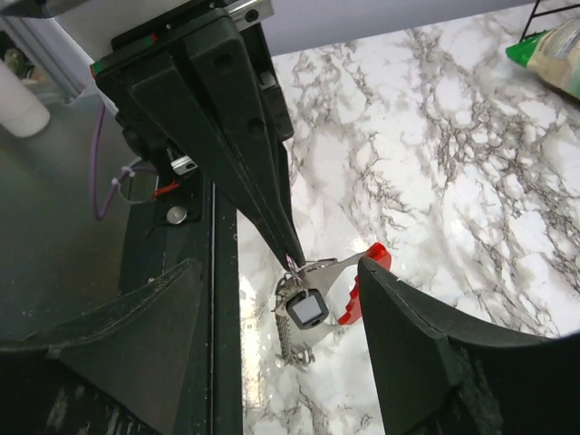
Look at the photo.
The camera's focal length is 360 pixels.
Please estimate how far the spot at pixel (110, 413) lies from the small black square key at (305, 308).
approx. 13.5 cm
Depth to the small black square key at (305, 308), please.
approx. 20.1 cm
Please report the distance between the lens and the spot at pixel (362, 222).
approx. 46.3 cm
